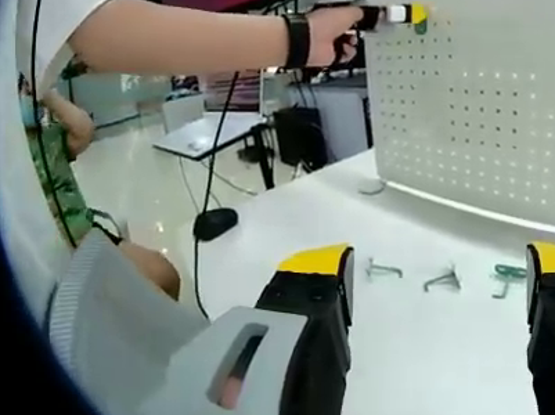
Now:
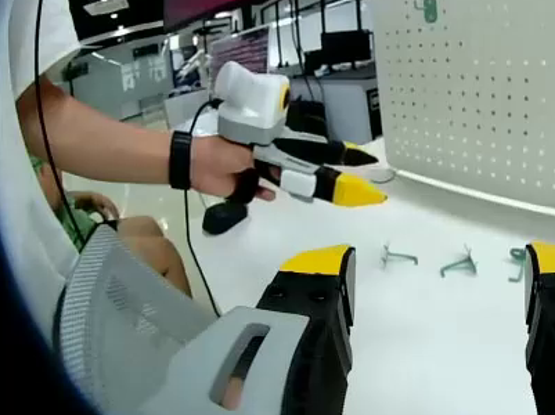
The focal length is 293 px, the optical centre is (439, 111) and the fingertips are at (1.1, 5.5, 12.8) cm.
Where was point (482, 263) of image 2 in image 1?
[466, 278]
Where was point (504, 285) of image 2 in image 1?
[488, 301]
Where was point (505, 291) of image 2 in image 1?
[490, 306]
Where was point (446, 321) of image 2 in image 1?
[428, 336]
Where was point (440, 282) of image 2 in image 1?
[424, 297]
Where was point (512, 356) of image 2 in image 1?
[502, 366]
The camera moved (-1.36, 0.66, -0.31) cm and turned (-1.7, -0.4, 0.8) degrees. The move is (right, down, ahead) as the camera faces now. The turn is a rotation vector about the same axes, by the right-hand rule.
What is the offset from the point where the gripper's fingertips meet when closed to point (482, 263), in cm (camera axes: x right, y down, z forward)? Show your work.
Same point in image 1: (466, 278)
Lens distortion: noticeable, but triangulation still works here
Without the rotation = (466, 278) rotated by (1.7, 0.4, -0.8) degrees = (470, 266)
Shift in x = 470 - 482 = -12 px
Pixels from centre = 470 - 439 = 31 px
Depth = (focal length * move right - pixels from centre * move ahead) / shift = (293 * (-1.36) - 31 * (-0.31)) / (-12) = (-398.48 - (-9.61)) / (-12) = -388.87 / (-12) = 32.4 cm
Right of the camera: about 5.3 cm
Down from the camera: about 18.8 cm
From the fingertips = (right, down, depth) - fingertips = (5.3, 18.8, 32.4) - (1.1, 5.5, 12.8) = (4.2, 13.3, 19.6) cm
Between the fingers? no
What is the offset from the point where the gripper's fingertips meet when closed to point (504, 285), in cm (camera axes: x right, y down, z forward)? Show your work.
Same point in image 1: (488, 301)
Lens distortion: too large to triangulate
Depth by eye: about 28.6 cm
Right of the camera: about 7.4 cm
Down from the camera: about 19.9 cm
From the fingertips = (right, down, depth) - fingertips = (7.4, 19.9, 28.6) - (1.1, 5.5, 12.8) = (6.3, 14.4, 15.8) cm
Between the fingers? no
